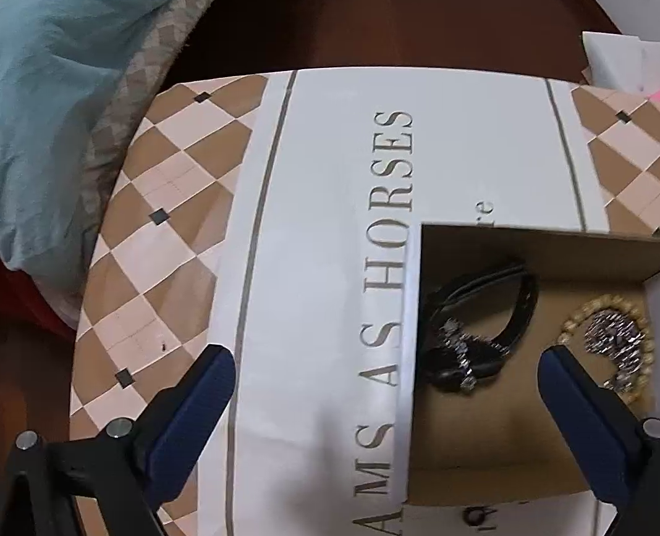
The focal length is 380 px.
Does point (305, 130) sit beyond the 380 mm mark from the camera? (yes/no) No
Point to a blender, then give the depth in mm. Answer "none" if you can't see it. none
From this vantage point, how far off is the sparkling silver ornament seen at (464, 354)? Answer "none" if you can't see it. Depth: 180 mm.
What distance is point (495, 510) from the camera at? It's about 173 mm away.
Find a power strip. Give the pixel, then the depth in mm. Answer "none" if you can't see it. none
